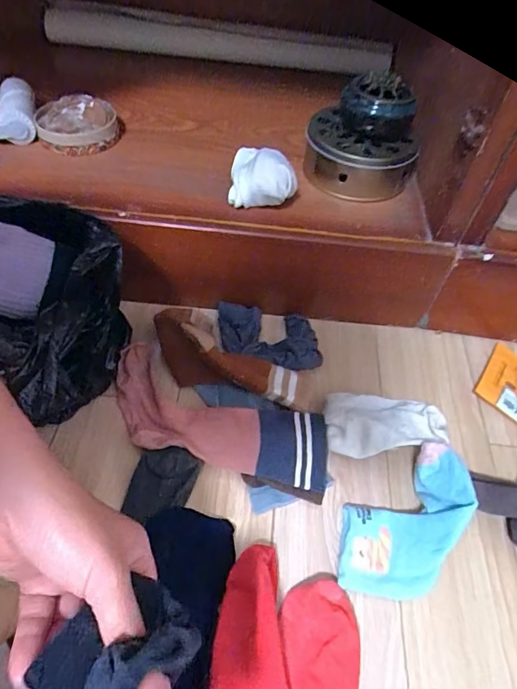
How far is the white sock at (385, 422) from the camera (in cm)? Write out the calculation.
Opposite edges: (327, 436), (445, 418)
True size ~ 13.5 cm
Apparent size = sqrt((445 - 327)**2 + (436 - 418)**2) = 119 px
Focal length ~ 440 px
Distance = focal length * true size / apparent size = 440 * 13.5 / 119 = 49.9 cm
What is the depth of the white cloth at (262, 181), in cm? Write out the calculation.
Opposite edges: (230, 178), (297, 178)
True size ~ 8.0 cm
Apparent size = 297 - 230 = 67 px
Distance = focal length * true size / apparent size = 440 * 8.0 / 67 = 52.5 cm
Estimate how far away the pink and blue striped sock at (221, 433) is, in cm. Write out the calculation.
Opposite edges: (115, 385), (328, 451)
True size ~ 24.7 cm
Apparent size = sqrt((328 - 115)**2 + (451 - 385)**2) = 223 px
Distance = focal length * true size / apparent size = 440 * 24.7 / 223 = 48.7 cm
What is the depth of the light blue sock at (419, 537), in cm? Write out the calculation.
Opposite edges: (422, 445), (421, 596)
True size ~ 14.6 cm
Apparent size = sqrt((422 - 421)**2 + (596 - 445)**2) = 151 px
Distance = focal length * true size / apparent size = 440 * 14.6 / 151 = 42.5 cm
